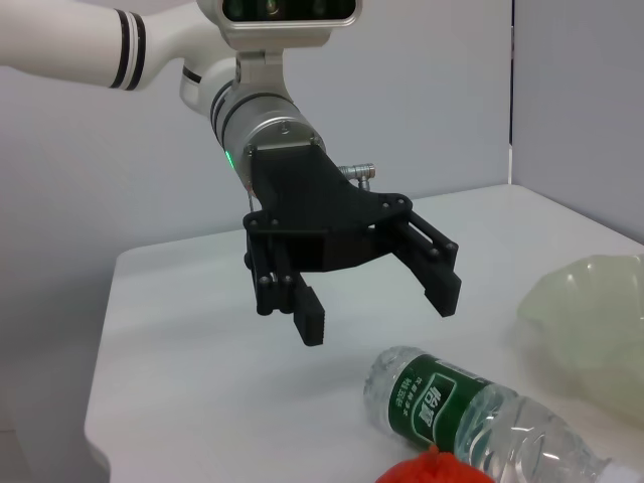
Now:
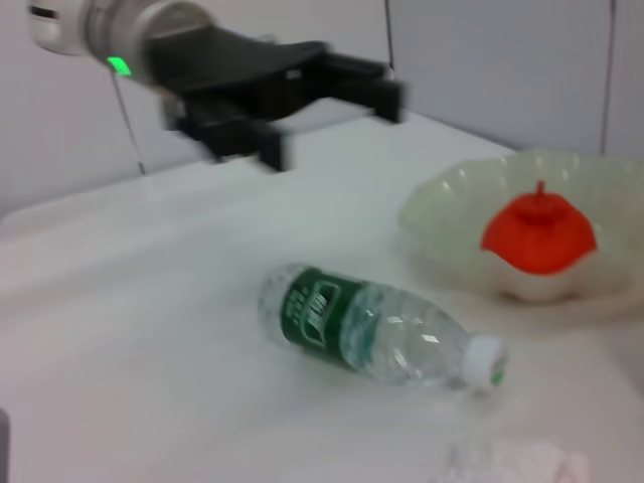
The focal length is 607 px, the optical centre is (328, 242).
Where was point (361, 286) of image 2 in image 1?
[479, 384]
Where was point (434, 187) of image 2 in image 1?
[558, 279]
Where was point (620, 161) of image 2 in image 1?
out of view
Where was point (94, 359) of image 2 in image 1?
[197, 417]
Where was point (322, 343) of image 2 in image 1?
[433, 442]
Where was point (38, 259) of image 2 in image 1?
[153, 304]
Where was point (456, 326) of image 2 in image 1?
[585, 446]
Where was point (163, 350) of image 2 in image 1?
[264, 418]
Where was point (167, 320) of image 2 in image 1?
[270, 385]
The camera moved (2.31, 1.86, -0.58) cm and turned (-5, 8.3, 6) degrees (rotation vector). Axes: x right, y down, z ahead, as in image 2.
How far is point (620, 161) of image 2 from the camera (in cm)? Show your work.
Same point in image 1: out of view, so can't triangulate
Depth by eye ≈ 53.4 cm
